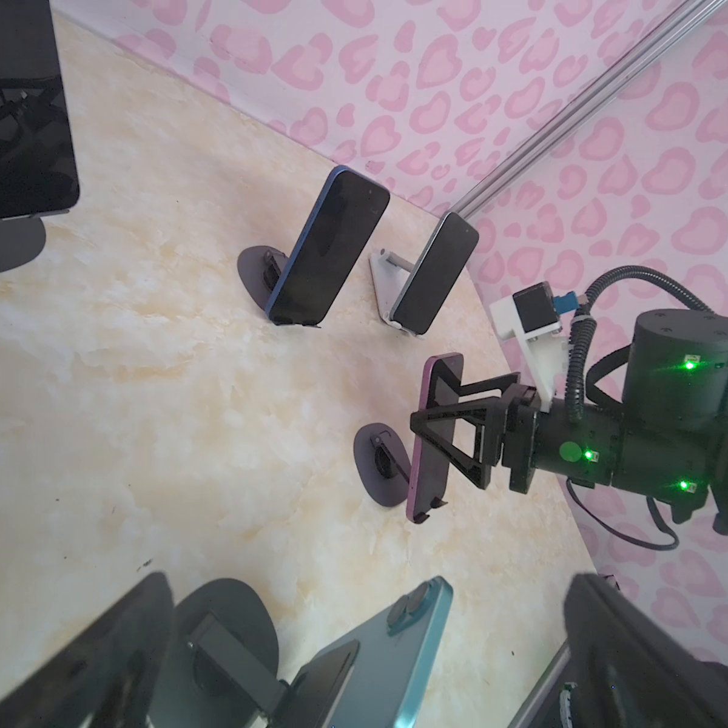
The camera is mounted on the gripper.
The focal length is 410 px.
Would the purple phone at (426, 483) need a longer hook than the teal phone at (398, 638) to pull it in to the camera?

Yes

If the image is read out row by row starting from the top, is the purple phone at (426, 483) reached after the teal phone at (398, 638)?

No

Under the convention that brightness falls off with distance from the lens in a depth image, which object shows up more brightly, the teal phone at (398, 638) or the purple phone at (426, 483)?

The teal phone

